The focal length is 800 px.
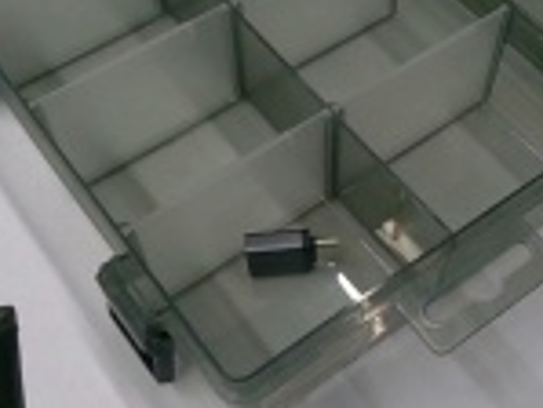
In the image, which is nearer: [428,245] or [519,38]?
[428,245]

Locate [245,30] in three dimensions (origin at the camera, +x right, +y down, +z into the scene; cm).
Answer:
(-0.7, -4.9, 23.1)

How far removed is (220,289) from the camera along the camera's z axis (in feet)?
0.751

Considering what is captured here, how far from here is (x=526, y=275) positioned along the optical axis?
189 millimetres

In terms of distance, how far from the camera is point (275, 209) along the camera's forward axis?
22.9cm

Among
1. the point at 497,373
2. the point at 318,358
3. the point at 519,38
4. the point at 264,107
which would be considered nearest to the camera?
the point at 318,358

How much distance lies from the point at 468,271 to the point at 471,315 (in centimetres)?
1.2

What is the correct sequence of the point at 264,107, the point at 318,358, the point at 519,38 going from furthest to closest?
the point at 264,107 > the point at 519,38 > the point at 318,358

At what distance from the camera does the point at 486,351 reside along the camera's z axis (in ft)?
0.705

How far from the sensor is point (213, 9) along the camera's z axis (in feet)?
0.813

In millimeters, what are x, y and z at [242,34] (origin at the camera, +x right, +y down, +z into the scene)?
(-8, -48, 236)

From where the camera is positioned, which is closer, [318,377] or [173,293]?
[318,377]

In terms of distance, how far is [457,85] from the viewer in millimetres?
241

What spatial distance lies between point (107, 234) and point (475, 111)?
127 millimetres

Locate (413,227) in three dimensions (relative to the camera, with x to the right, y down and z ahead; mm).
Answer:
(37, 6, 204)

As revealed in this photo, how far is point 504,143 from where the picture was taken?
0.823 ft

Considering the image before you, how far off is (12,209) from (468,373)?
0.476ft

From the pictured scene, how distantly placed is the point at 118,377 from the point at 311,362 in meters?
0.062

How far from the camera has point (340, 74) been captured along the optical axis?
27.0 centimetres

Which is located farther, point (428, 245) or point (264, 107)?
point (264, 107)

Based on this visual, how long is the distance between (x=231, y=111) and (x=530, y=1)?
11.4cm

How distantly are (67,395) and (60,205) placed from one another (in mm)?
62

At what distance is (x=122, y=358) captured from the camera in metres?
0.220
